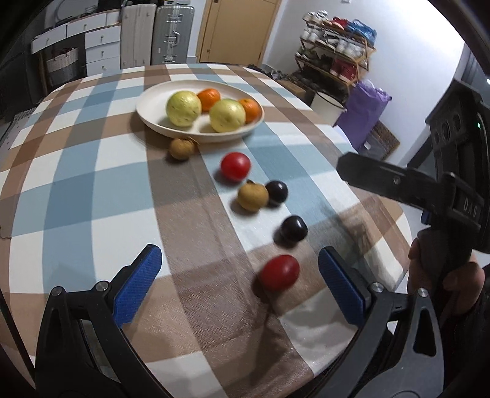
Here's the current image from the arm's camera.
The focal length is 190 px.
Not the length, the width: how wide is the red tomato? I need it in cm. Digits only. 3.7
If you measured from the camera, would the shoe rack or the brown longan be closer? brown longan
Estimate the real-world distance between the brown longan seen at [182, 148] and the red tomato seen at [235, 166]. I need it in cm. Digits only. 7.2
